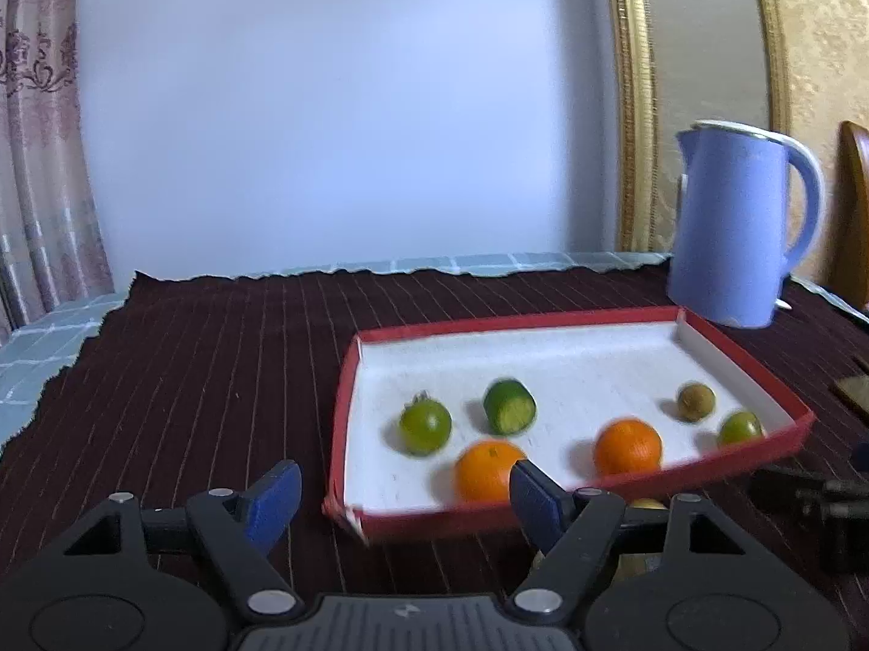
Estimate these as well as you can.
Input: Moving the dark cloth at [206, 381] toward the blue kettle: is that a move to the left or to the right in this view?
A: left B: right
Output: B
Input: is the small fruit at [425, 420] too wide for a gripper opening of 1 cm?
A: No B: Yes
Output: B
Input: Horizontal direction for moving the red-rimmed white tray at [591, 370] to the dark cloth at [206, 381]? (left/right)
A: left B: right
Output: A
